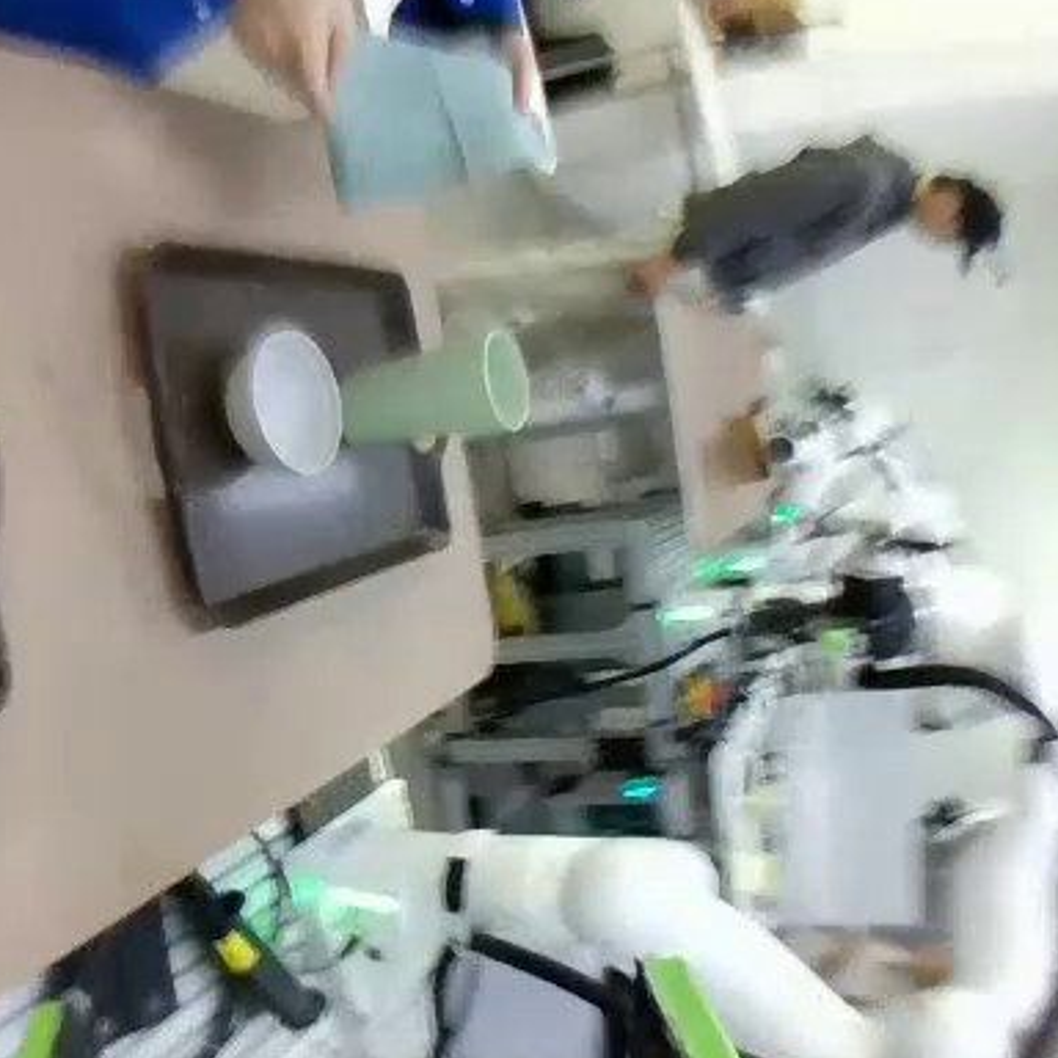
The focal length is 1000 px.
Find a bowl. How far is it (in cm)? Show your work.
Location: (282, 395)
Opposite edges: (283, 323), (283, 467)
Span in pixels = 467 - 323 = 144 px
True span: about 11.2 cm
Distance from the camera = focal length * true span / span in pixels = 1000 * 11.2 / 144 = 77.8 cm
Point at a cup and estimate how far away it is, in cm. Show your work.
Location: (464, 387)
Opposite edges: (431, 352), (439, 434)
Span in pixels = sqrt((439 - 431)^2 + (434 - 352)^2) = 82 px
True span: about 7.1 cm
Distance from the camera = focal length * true span / span in pixels = 1000 * 7.1 / 82 = 86.6 cm
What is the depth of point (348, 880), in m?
1.04
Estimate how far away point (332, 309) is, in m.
0.88
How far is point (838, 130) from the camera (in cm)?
340.4
